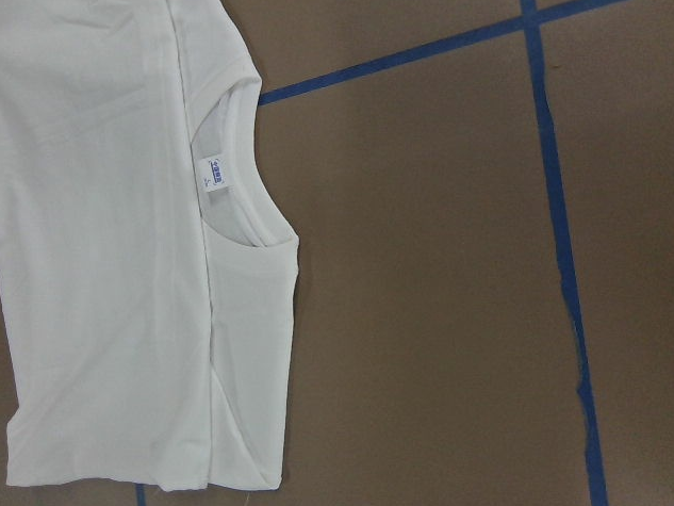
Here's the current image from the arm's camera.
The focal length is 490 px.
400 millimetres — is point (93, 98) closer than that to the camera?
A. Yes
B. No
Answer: B
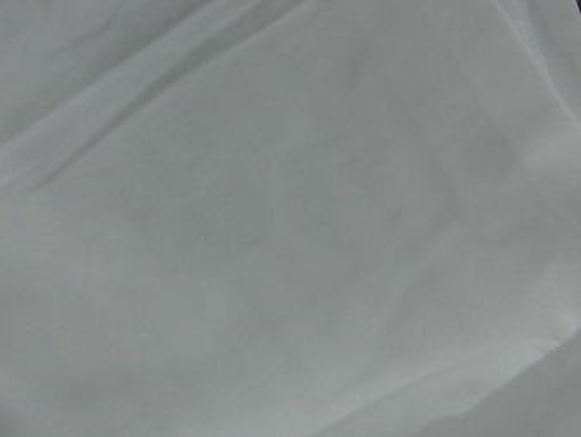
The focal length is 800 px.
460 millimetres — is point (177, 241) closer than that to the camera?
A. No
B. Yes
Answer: B
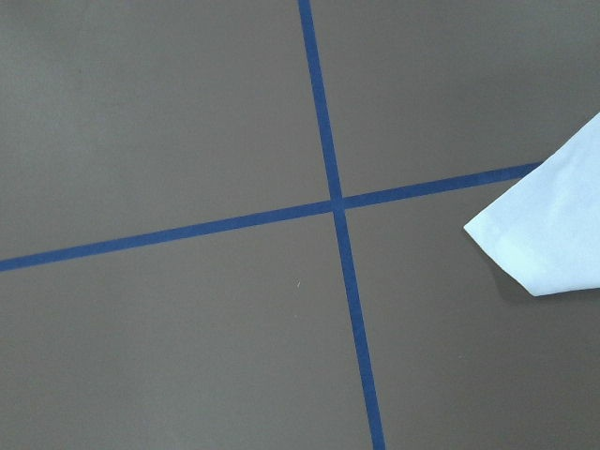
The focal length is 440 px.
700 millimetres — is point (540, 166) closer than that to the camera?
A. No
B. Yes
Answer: B
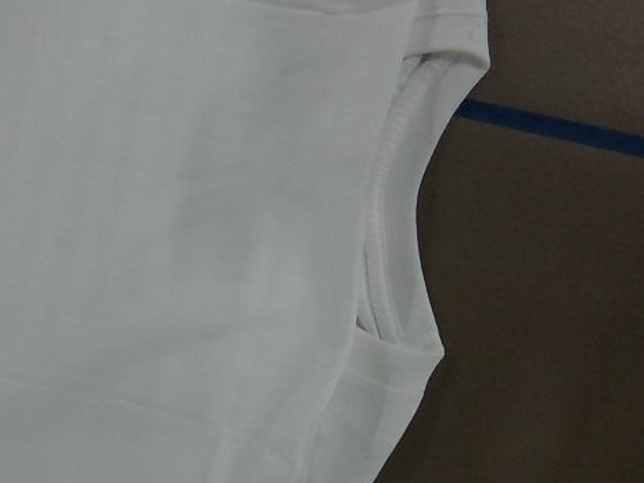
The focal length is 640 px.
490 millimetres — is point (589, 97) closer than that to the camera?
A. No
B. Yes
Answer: B
